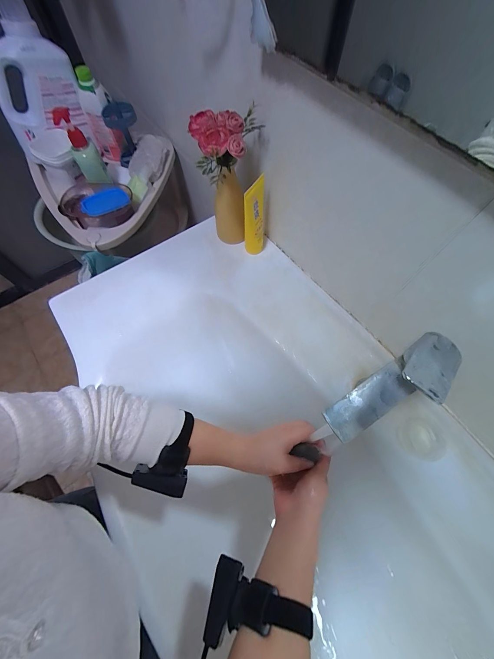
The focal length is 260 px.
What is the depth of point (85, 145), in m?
0.551
